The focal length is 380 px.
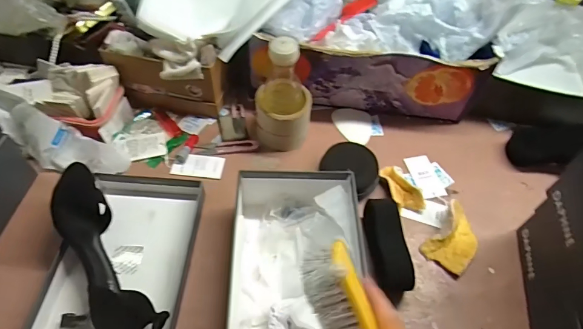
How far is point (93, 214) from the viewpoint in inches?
20.98

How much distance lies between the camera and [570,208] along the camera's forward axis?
44.7cm

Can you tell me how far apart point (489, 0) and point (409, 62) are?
171mm

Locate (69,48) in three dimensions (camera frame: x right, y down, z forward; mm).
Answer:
(-349, -181, 605)

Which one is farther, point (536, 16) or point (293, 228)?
point (536, 16)

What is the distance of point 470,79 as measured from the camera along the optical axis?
604 mm

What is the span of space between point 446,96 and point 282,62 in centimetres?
29.3

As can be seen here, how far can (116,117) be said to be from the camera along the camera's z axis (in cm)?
63.7

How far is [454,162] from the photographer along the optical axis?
2.327 feet

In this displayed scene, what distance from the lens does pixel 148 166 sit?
613 mm

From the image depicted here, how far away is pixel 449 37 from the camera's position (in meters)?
0.61

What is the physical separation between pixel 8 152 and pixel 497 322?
2.274 ft

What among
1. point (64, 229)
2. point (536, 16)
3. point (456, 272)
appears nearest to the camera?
point (64, 229)

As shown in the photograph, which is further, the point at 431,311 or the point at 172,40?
the point at 172,40

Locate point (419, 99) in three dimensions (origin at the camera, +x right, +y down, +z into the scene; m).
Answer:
(0.216, -0.109, 0.650)

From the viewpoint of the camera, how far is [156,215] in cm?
55.9

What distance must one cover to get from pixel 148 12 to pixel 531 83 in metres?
0.67

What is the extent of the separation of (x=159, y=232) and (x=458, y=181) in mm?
512

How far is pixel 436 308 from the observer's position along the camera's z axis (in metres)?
0.51

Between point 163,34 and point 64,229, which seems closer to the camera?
point 64,229

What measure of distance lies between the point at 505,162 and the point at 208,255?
50.4 cm

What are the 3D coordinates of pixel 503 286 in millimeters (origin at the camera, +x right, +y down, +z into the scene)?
(294, 169, 534)

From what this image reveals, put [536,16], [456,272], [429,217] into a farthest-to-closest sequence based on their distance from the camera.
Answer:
1. [536,16]
2. [429,217]
3. [456,272]
